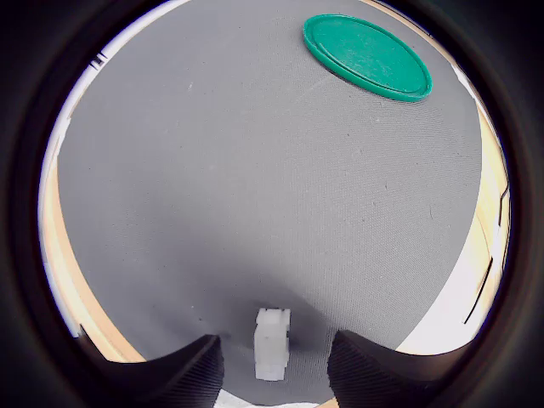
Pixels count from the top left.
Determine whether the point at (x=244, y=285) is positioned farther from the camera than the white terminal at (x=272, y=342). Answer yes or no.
Yes
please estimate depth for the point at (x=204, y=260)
It's 9.0 cm away.
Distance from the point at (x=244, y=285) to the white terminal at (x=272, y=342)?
Approximately 2.9 cm.
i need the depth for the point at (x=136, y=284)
Looks like 9.1 cm.
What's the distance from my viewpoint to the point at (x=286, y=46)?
It's about 9.5 cm away.
